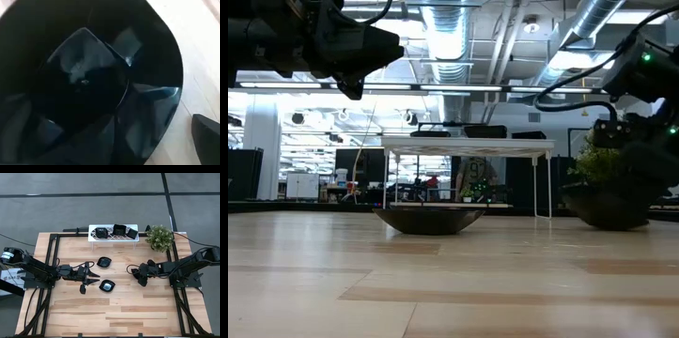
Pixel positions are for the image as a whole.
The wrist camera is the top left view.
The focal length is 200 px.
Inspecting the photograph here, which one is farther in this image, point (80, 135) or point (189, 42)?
point (189, 42)

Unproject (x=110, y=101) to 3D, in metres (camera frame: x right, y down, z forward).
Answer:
(0.001, 0.011, 0.114)

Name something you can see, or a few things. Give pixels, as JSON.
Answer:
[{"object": "glossy black plate", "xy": [73, 86]}]

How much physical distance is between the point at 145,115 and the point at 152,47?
4.0 centimetres

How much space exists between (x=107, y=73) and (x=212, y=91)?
63mm

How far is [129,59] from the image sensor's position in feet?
0.377

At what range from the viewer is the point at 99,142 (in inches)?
3.10

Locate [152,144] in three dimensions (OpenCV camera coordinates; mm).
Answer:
(24, 34, 109)

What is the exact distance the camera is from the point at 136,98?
0.376ft

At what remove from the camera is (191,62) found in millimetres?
118

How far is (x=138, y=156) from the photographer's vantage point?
0.108 metres

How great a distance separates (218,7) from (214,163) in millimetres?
99

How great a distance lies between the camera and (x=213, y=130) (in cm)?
7.8

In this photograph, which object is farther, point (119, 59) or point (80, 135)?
point (119, 59)

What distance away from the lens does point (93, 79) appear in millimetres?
110

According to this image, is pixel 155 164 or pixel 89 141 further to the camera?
pixel 155 164

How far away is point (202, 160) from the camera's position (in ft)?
0.287

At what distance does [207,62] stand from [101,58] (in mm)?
65
